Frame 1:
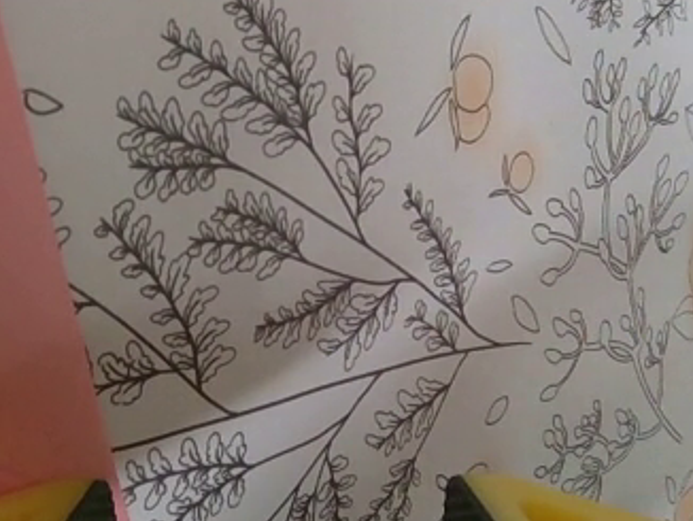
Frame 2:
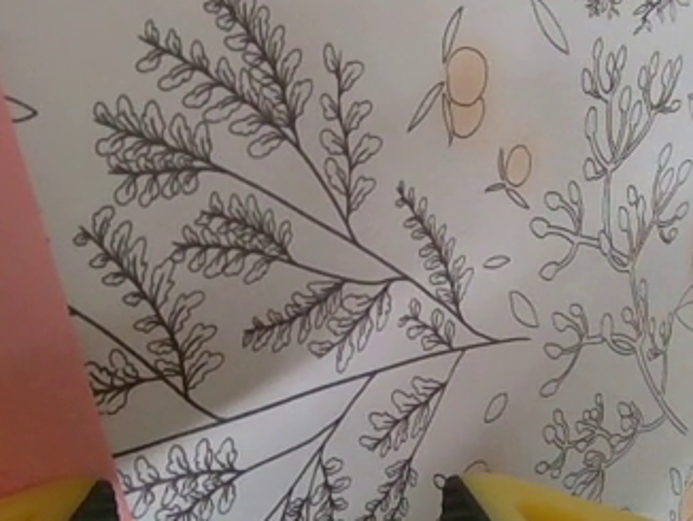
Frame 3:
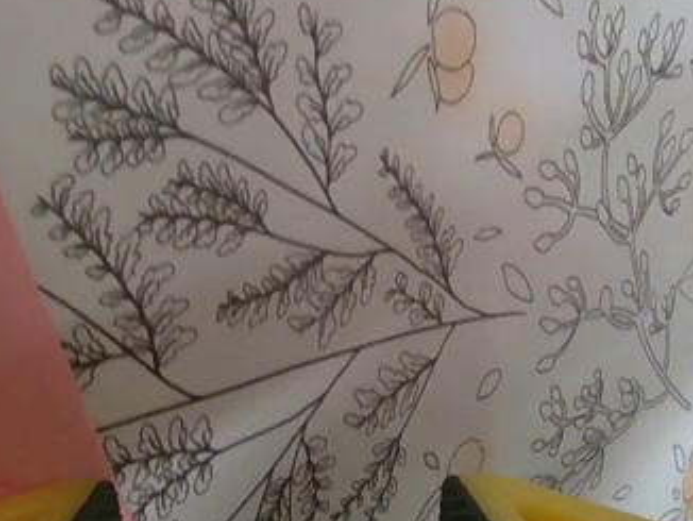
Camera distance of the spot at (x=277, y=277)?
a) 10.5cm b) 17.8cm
a
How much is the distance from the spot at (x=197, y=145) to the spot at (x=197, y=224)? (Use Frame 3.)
0.9cm
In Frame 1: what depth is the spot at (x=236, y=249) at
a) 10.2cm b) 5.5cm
a
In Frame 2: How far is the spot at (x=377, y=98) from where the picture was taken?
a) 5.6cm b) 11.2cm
b
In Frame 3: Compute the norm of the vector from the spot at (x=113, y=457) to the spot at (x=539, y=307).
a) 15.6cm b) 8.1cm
b
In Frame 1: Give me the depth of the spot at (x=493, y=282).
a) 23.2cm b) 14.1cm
b
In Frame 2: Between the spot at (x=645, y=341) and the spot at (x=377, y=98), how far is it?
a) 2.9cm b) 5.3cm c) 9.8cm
c
